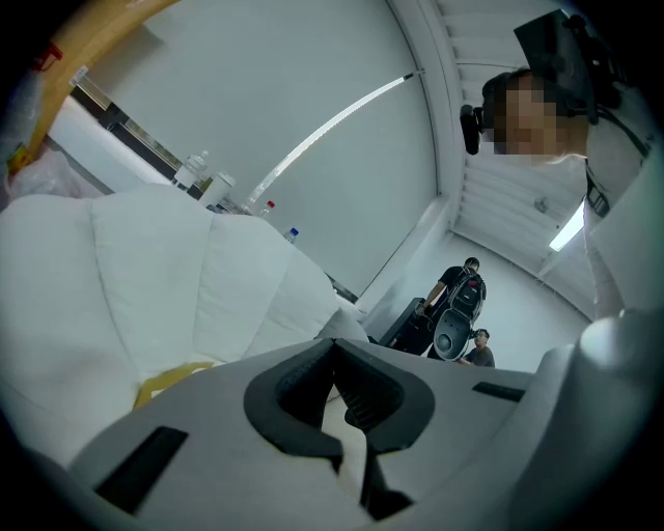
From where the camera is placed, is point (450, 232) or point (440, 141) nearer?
point (440, 141)

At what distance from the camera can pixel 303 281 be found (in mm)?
506

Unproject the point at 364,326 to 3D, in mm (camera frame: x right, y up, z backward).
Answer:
(492, -1002, -2294)

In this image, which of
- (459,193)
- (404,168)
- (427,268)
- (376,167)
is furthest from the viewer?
(427,268)

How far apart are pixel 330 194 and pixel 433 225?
6.474ft

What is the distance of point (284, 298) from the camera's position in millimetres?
444

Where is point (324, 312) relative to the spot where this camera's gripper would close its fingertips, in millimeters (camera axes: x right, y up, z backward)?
(-38, -121, -407)

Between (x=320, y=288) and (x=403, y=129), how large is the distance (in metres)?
1.705

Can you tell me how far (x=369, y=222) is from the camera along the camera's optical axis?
61.68 inches

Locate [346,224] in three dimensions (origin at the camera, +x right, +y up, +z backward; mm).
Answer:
(116, 331, -1364)

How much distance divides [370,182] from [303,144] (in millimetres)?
709

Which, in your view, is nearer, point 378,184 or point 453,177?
point 378,184

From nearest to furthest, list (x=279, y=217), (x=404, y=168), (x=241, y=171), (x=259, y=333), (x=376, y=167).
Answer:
(x=259, y=333) → (x=241, y=171) → (x=279, y=217) → (x=376, y=167) → (x=404, y=168)

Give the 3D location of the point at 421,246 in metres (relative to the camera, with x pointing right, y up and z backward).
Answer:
(1.396, 0.242, -2.262)

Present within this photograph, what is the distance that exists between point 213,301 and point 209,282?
4.4 centimetres

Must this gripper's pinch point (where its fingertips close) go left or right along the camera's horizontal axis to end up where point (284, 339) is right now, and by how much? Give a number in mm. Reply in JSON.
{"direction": "left", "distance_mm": 146}

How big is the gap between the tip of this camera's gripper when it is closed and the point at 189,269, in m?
0.355

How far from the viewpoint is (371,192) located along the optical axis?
1364 millimetres

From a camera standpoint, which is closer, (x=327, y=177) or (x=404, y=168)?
(x=327, y=177)

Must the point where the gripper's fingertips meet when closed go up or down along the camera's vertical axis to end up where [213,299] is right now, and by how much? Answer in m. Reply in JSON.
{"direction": "down", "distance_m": 0.033}

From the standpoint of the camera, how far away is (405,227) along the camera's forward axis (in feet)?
7.007

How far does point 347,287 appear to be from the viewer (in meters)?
1.910

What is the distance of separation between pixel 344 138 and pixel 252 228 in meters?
0.980

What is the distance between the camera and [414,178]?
1.705 meters

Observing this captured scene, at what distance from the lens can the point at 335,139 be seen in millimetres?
896

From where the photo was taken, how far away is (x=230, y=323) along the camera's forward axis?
328mm

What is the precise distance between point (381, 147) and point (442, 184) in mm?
1754
